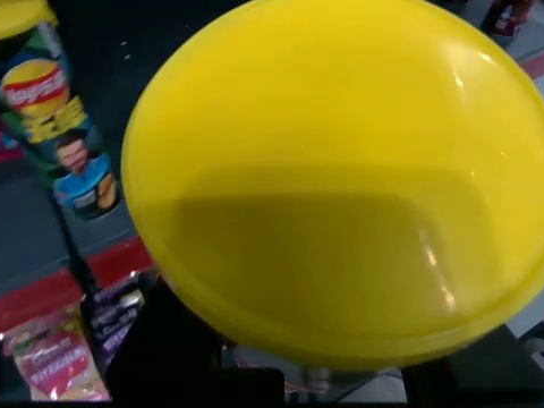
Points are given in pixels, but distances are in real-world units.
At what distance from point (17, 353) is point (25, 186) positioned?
0.41 m

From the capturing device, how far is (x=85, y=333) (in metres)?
0.70

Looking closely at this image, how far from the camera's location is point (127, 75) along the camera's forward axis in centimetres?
56.2

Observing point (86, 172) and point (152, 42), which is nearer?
point (86, 172)

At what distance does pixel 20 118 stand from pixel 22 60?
4.7 cm

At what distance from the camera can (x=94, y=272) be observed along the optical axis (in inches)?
14.76

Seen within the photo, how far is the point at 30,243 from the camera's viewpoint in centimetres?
37.7

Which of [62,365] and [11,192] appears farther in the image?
[62,365]

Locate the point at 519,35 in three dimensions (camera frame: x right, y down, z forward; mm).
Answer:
(452, -307, 680)

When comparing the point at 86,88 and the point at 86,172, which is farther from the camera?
the point at 86,88

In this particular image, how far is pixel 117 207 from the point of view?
0.40m

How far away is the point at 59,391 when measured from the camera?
2.099ft

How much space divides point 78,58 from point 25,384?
56.5 cm

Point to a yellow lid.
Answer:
[348, 180]

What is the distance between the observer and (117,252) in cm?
37.8

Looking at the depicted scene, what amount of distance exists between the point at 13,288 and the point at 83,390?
15.74 inches

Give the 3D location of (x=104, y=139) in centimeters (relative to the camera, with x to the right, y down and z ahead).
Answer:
(-21.3, -8.2, 47.8)

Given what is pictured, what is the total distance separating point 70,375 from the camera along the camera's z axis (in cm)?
65.2
